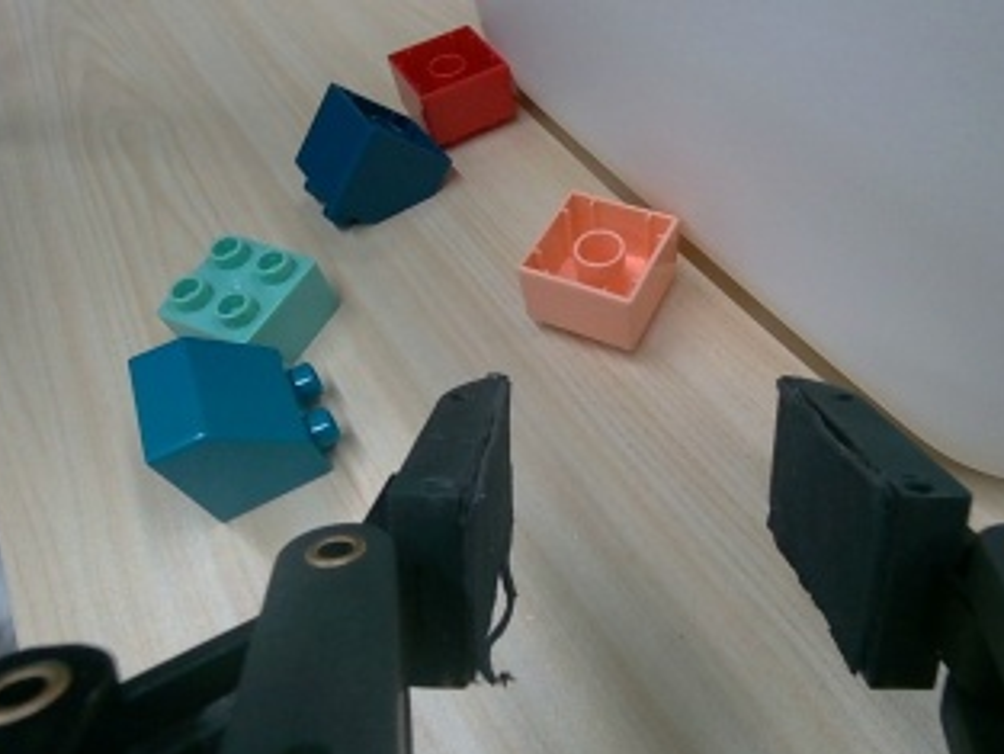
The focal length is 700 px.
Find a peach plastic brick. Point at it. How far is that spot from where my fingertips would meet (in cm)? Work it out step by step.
Where the fingertips would meet: at (637, 425), depth ≈ 11.2 cm
Peach plastic brick: at (595, 274), depth ≈ 17.5 cm
Forward = object depth - fingertip depth = 17.5 - 11.2 = 6.3 cm
Right of the fingertips ≈ -0.6 cm
Down from the fingertips ≈ -3.4 cm
Straight-line distance = √(forward² + right² + down²) = √(6.3² + (-0.6)² + (-3.4)²) = 7.2 cm
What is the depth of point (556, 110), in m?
0.221
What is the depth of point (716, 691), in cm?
13.8
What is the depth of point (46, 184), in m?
0.250
